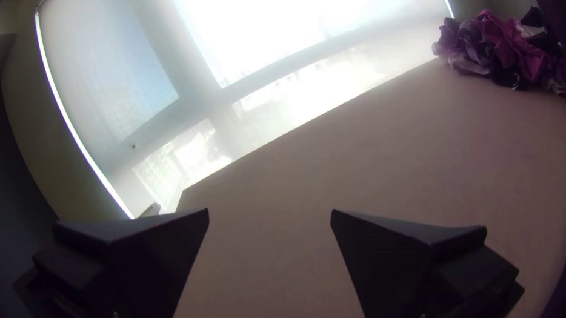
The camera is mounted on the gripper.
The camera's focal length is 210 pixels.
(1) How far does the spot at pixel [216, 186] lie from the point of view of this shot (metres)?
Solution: 0.405
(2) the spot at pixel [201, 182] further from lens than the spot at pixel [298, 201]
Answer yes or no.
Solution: yes
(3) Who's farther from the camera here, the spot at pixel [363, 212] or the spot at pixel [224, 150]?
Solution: spot at pixel [224, 150]
